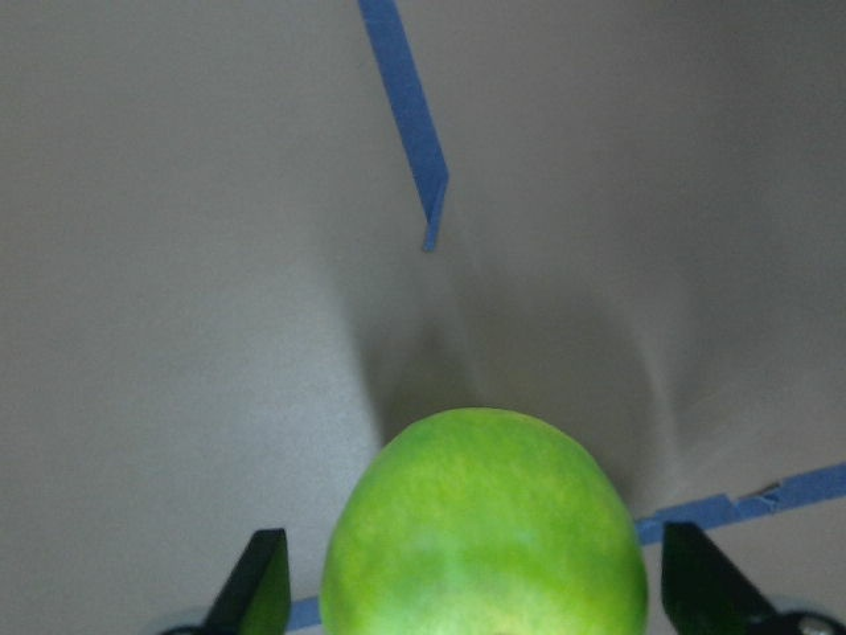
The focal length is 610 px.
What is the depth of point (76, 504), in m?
0.205
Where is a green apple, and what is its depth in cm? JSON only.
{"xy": [483, 525], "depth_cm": 12.4}
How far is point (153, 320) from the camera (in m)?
0.192
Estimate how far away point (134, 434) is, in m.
0.199
